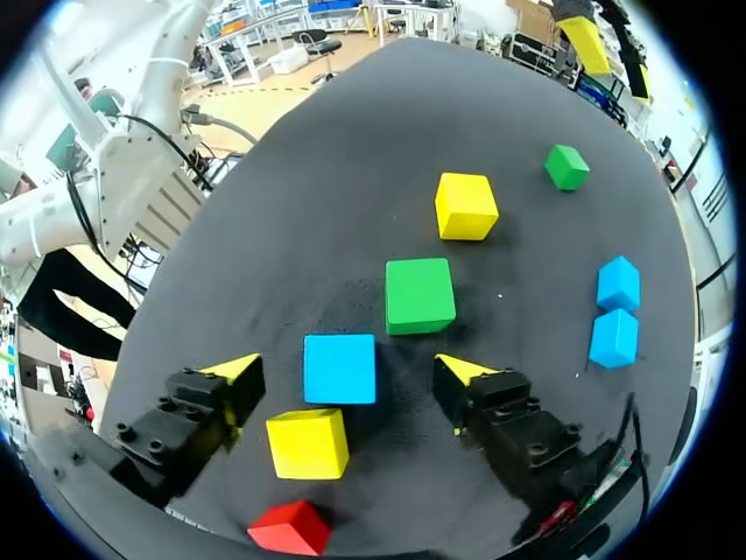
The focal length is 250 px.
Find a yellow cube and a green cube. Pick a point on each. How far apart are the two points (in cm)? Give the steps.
Yellow cube: at (464, 201), depth ~ 12.1 cm
Green cube: at (421, 306), depth ~ 10.2 cm
Difference in the image plane ~ 6.1 cm
Depth difference = 12.1 - 10.2 = 1.9 cm
Distance = sqrt(difference in the image plane**2 + depth difference**2) = sqrt(6.1**2 + 1.9**2) = 6.4 cm
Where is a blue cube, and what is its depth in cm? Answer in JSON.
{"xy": [338, 361], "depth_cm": 9.6}
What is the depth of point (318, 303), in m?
0.139
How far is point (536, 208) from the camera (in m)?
0.149
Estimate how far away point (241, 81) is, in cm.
212.7
